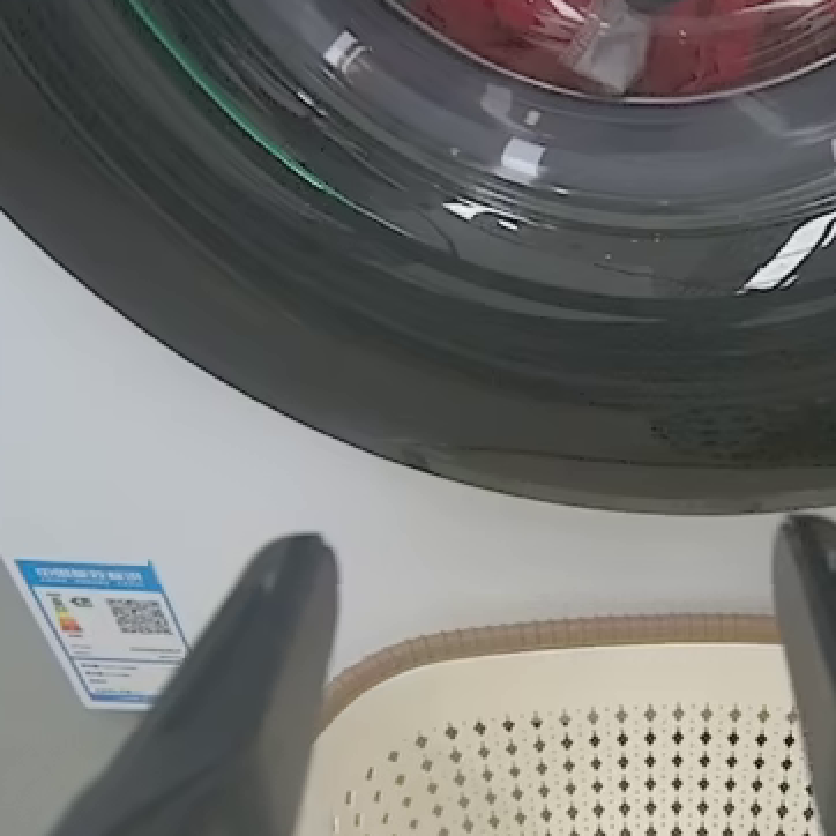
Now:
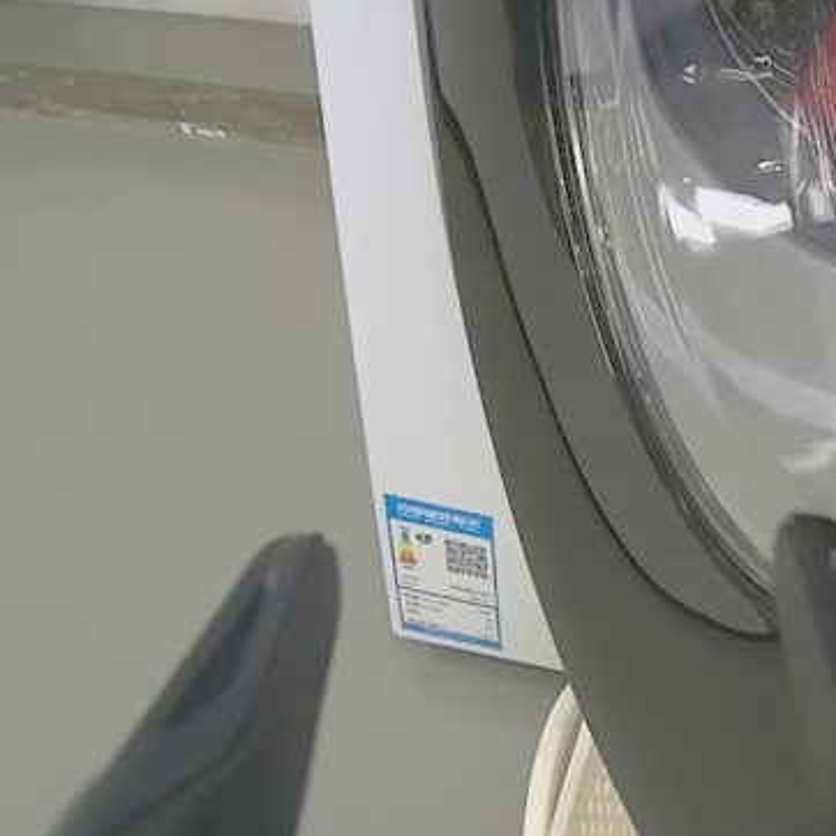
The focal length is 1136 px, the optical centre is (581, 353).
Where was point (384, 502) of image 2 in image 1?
[20, 570]
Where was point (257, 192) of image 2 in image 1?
out of view
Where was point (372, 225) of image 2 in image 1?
out of view
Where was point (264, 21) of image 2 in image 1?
out of view
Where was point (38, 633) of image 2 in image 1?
out of view
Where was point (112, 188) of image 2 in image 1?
out of view
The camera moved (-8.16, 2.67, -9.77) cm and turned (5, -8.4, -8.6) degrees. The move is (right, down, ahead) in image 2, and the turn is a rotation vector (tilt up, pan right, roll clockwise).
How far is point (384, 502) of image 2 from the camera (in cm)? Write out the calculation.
Match in image 1: (20, 570)
Lens distortion: small
With the camera's turn undone = (20, 570) rotated by (-5, 8.4, 8.6) degrees = (175, 587)
Disparity in x = 175 − 384 = -209 px
Pixels from centre = 175 − 581 = -406 px
Depth = (focal length × move right − pixels from centre × move ahead) / disparity = (1136 × (-8.16) − (-406) × (-9.77)) / (-209) = (-9269.76 − 3966.62) / (-209) = -13236.38 / (-209) = 63.3 cm
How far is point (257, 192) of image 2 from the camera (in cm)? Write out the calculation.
Match in image 1: out of view, so can't triangulate
Depth by eye ≈ 121.5 cm
